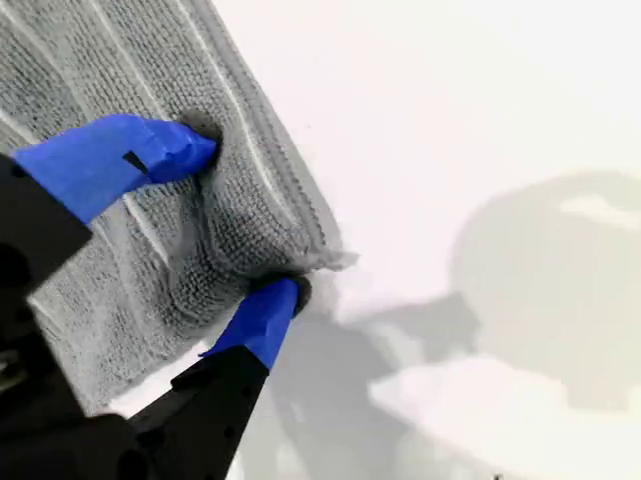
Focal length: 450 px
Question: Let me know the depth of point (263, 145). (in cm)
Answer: approximately 12.6 cm

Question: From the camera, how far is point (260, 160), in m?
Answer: approximately 0.126 m

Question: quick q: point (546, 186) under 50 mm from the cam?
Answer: no

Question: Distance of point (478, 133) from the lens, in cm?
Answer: approximately 11.4 cm

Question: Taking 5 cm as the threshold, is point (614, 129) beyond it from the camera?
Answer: yes

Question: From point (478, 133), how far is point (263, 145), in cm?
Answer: approximately 5.7 cm

